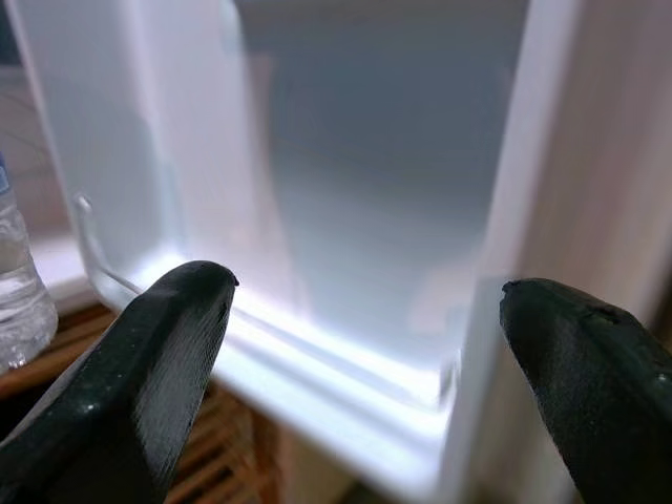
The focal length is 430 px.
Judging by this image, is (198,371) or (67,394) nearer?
(67,394)

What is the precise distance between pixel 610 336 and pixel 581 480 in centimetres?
2.7

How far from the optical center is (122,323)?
0.07 m

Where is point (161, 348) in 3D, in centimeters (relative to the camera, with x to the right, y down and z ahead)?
(-2.6, 1.5, 6.5)

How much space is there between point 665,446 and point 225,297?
8.3 centimetres

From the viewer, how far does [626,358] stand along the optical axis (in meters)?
0.07

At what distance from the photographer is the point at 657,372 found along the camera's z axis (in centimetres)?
6.2

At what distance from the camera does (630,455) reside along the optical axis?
65mm

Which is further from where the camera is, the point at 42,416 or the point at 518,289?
the point at 518,289

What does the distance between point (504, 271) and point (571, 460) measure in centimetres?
4.8

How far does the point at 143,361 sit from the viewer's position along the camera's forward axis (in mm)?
62

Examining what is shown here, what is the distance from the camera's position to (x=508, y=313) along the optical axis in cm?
9.9

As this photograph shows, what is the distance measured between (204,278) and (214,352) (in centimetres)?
2.1

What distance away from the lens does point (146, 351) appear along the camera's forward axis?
0.06m

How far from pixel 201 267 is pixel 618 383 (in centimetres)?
8.0

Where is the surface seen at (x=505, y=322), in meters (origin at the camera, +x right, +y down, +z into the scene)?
(0.041, 0.018, 0.101)

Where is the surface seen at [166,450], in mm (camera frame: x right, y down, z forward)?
(-28, 33, 70)

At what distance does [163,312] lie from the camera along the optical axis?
71 mm

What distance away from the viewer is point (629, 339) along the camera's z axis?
0.223 feet
